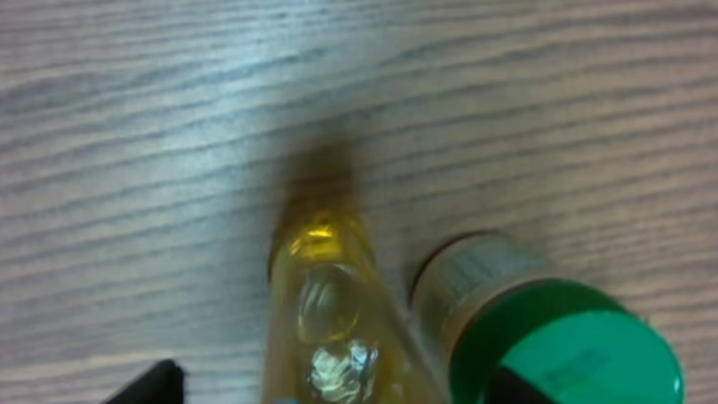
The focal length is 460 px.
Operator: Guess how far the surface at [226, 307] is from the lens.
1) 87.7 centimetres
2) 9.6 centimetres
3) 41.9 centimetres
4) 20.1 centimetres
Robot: 4)
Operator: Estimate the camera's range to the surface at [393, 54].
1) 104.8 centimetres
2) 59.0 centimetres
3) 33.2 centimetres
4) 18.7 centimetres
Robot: 4)
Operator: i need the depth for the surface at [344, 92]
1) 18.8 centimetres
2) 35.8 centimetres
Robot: 1)
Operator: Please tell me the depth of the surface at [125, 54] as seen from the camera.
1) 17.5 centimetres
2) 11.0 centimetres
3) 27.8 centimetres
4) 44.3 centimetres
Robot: 1)
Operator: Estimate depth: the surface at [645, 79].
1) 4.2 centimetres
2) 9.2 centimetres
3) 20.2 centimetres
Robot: 3)
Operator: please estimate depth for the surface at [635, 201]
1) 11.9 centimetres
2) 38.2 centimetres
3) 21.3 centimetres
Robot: 3)
